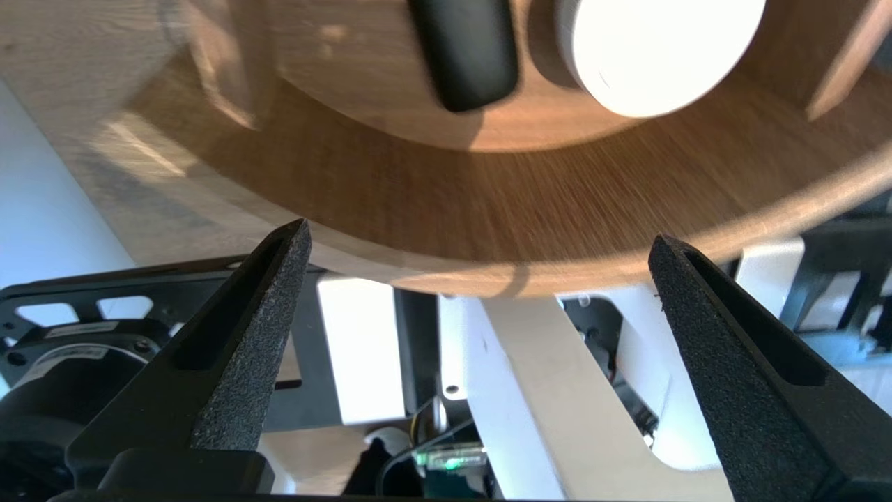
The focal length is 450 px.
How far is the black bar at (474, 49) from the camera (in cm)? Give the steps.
True span ≈ 4.6 cm
Opposite edges: (424, 57), (516, 44)
Apparent span = √((516 - 424)² + (57 - 44)²) = 93 px
Distance from the camera = focal length × true span / apparent span = 450 × 4.6 / 93 = 22.3 cm
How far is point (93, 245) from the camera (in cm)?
81.1
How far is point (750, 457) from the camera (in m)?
0.080
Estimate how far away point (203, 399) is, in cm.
6.8
